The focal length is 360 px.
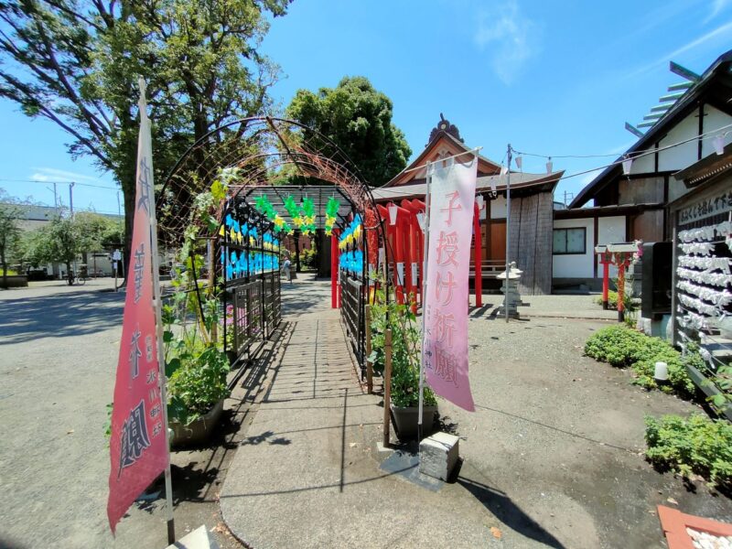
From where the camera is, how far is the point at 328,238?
2906cm

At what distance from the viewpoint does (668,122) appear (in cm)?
1458

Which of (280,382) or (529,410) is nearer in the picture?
(529,410)

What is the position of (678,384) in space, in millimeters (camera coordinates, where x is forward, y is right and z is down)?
(4836, 4163, 1469)

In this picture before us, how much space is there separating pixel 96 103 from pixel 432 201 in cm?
2206

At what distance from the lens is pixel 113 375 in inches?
241

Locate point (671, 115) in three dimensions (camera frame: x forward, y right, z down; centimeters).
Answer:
(1432, 1204, -626)

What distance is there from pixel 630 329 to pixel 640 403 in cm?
312

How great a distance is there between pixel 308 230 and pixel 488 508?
25.6 feet

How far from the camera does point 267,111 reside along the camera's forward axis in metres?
17.7

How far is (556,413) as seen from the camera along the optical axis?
4.46m

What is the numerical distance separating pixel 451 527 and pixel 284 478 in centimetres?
144

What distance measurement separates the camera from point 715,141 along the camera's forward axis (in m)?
5.34

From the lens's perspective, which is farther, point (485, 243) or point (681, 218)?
point (485, 243)

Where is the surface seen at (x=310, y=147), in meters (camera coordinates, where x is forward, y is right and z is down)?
(5.70, -0.87, -1.99)

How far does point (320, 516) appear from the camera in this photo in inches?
106

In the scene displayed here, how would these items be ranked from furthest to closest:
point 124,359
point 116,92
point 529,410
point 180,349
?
point 116,92 → point 529,410 → point 180,349 → point 124,359

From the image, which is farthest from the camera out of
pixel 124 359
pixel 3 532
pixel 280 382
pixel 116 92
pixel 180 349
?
pixel 116 92

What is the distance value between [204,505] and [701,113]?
67.2ft

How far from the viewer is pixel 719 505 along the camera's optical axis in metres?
2.82

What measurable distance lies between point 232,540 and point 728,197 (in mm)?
5957

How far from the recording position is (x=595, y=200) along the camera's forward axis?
63.7ft

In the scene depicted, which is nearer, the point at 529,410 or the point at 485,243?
the point at 529,410
